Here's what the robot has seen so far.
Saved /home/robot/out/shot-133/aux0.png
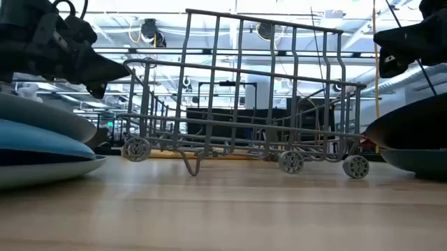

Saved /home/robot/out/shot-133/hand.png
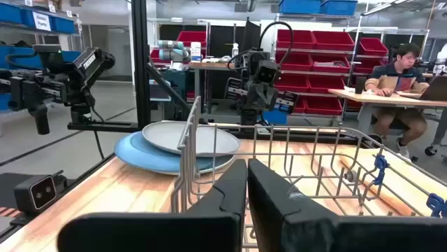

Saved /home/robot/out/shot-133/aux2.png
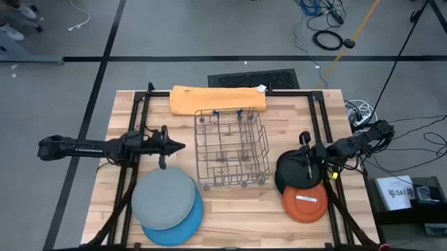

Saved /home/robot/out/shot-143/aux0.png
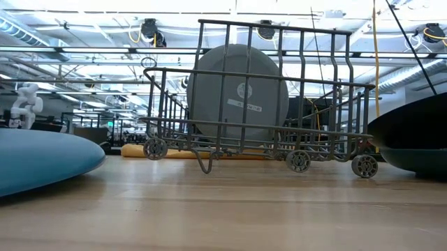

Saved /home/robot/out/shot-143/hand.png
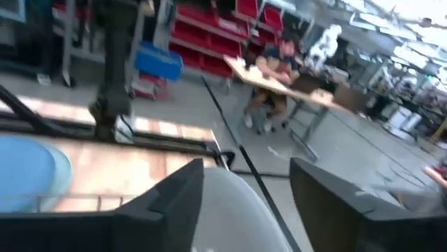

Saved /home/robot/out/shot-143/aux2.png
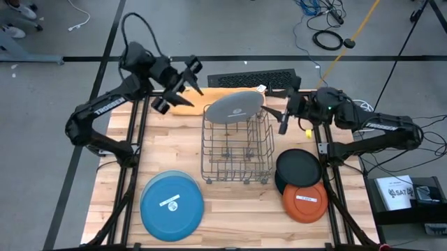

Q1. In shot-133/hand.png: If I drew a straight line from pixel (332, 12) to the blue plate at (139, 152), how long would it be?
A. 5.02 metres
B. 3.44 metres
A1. B. 3.44 metres

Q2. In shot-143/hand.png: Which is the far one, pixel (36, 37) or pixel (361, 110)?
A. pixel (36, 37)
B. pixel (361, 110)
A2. B. pixel (361, 110)

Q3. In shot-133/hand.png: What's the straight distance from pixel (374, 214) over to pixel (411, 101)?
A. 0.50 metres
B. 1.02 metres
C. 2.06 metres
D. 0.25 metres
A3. C. 2.06 metres

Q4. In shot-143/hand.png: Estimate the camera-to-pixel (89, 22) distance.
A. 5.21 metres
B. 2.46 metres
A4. B. 2.46 metres

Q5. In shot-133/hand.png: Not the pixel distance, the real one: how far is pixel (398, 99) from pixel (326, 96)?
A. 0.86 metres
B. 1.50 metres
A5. B. 1.50 metres

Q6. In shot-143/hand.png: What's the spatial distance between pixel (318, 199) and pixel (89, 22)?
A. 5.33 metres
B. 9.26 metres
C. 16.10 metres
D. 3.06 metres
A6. D. 3.06 metres

